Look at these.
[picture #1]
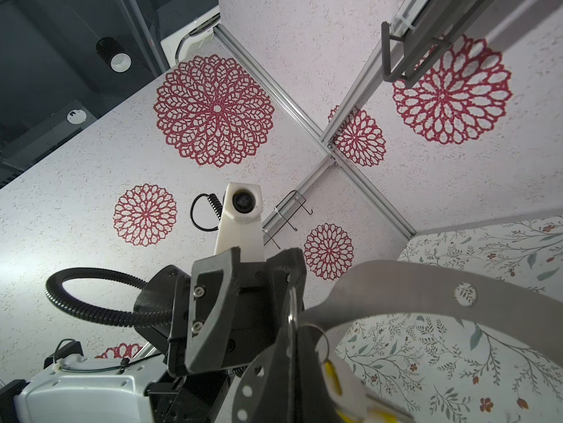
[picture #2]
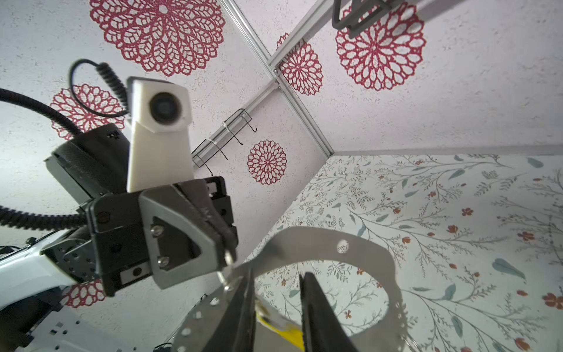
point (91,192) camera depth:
18.0cm.
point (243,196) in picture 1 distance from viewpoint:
23.0cm.
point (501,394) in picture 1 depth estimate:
27.9cm.
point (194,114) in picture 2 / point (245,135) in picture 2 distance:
18.4cm.
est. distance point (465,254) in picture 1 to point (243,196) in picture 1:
52.2cm.
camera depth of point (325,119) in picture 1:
74.2cm.
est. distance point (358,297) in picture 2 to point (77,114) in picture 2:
82.9cm.
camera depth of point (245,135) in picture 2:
74.8cm.
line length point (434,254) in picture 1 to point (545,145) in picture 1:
30.3cm.
